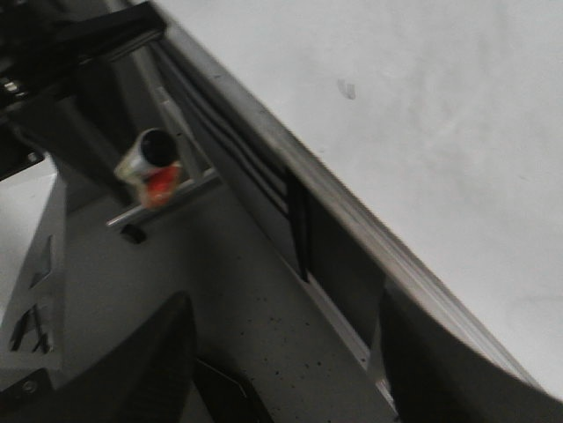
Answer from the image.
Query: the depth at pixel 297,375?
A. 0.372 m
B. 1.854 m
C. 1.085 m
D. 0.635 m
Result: C
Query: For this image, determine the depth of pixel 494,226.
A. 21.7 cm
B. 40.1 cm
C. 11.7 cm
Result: A
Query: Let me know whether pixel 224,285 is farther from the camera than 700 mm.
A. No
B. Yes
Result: B
